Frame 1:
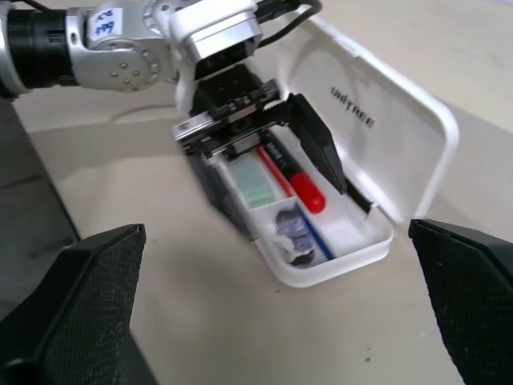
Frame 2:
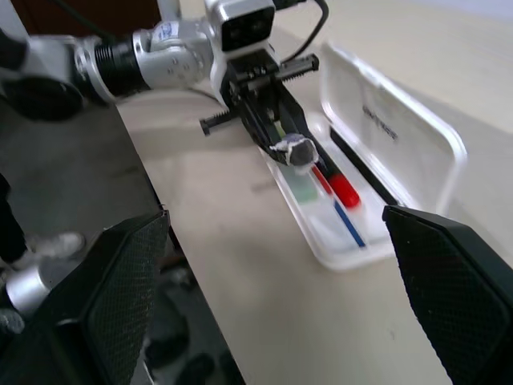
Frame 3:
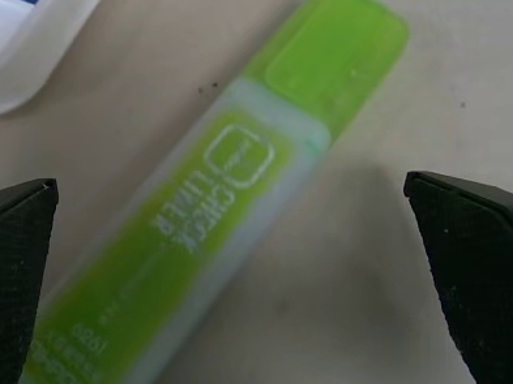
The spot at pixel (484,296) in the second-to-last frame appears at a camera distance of 60mm.
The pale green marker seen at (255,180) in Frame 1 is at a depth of 287mm.
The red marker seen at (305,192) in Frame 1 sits 271mm from the camera.
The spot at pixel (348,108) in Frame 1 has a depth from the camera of 279mm.
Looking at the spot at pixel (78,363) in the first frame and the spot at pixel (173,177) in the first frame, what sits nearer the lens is the spot at pixel (78,363) in the first frame.
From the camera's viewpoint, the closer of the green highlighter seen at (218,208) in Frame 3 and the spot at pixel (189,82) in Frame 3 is the green highlighter seen at (218,208) in Frame 3.
